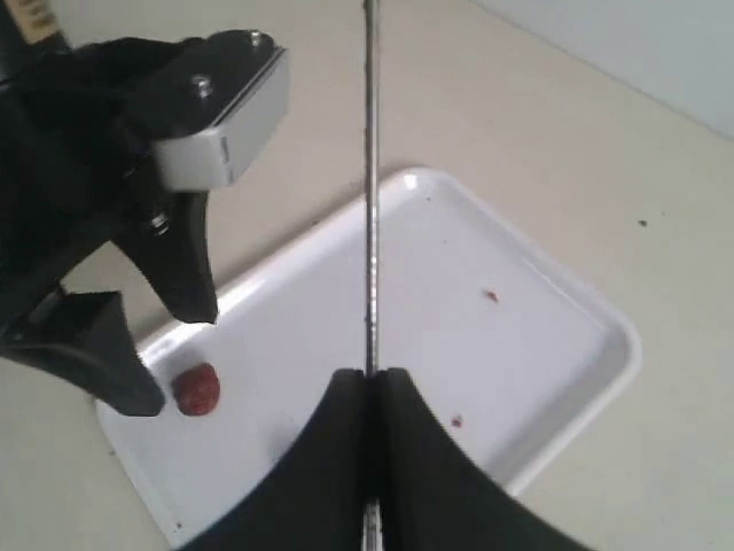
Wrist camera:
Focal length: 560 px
What depth would a depth sensor at the camera report for the spot at pixel <408, 416>? Roughly is fine.
94 millimetres
Looking at this photo, is the spot at pixel <36, 524> or the spot at pixel <505, 270> farther from where the picture was taken?
The spot at pixel <505, 270>
What's the depth to the spot at pixel <693, 304>? Roughly is fine.
336 millimetres
Estimate the camera's range to the spot at pixel <404, 295>. Roughly is fine.
343 millimetres
Camera distance of the spot at pixel <703, 397>? Roughly is fine.
307 millimetres
what is distance of the spot at pixel <653, 374> to the camera
Roughly is fine.
315 millimetres
